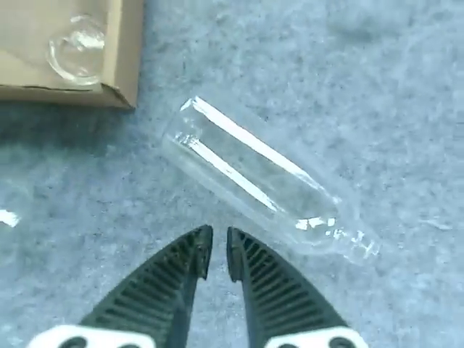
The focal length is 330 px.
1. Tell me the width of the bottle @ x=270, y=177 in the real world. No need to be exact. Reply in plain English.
The estimated width of the bottle @ x=270, y=177 is 5 centimeters.
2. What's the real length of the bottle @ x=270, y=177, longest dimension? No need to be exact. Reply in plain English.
At full length, the bottle @ x=270, y=177 measures close to 13 centimeters.
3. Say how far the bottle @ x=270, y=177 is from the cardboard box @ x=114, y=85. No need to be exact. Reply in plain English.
The direct distance between the bottle @ x=270, y=177 and the cardboard box @ x=114, y=85 works out to 9 centimeters.
